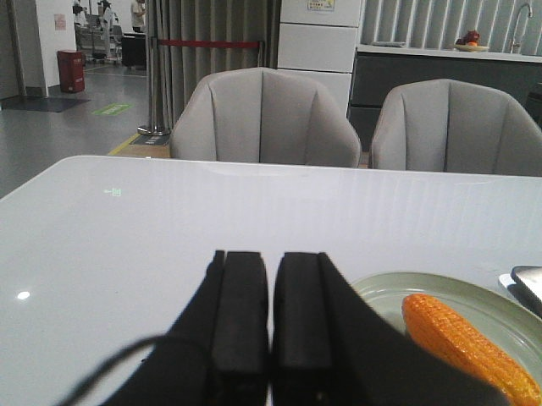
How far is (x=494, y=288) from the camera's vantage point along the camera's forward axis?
482 millimetres

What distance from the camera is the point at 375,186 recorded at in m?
0.791

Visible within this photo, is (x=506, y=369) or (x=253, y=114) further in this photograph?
(x=253, y=114)

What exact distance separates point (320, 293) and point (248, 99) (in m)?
1.079

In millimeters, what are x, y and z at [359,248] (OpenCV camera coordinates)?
(117, 86, 556)

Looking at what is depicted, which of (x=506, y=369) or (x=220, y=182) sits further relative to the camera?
(x=220, y=182)

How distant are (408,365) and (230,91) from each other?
1.098 meters

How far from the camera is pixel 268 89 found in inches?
45.39

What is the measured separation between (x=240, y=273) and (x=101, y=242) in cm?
48.4

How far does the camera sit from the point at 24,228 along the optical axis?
555 mm

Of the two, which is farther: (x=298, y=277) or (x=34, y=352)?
(x=34, y=352)

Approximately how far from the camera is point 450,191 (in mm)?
787

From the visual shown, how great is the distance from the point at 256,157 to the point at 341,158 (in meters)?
0.242

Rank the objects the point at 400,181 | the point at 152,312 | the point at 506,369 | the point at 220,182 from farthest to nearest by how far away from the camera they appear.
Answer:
the point at 400,181, the point at 220,182, the point at 152,312, the point at 506,369

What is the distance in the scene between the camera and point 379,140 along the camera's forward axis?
110.2cm

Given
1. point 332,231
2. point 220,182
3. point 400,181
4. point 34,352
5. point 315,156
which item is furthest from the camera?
point 315,156

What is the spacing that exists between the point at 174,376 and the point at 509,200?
81.9 cm

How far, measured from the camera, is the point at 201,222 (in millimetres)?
604

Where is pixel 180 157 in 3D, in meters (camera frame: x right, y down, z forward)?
(-0.223, -0.065, 1.019)

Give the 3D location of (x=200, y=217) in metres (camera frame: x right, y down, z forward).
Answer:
(-0.106, 0.050, 0.616)

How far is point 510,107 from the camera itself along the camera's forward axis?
1.140 m

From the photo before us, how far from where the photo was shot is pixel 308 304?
0.091 meters

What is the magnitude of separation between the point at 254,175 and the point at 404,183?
0.970ft
